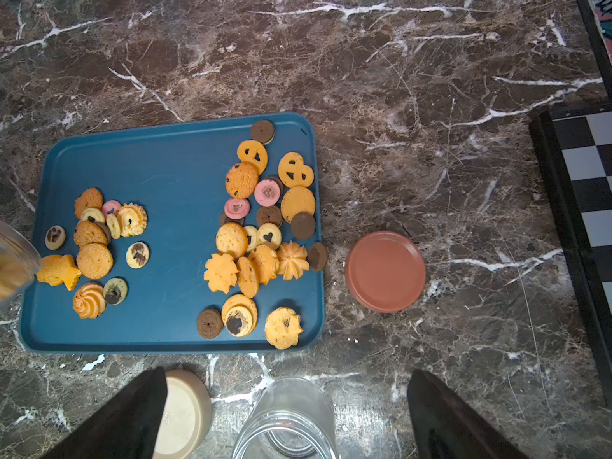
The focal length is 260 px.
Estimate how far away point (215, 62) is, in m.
0.380
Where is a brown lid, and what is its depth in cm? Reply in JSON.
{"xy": [384, 271], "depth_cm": 27.9}
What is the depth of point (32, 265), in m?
0.261
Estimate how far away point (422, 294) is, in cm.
28.9
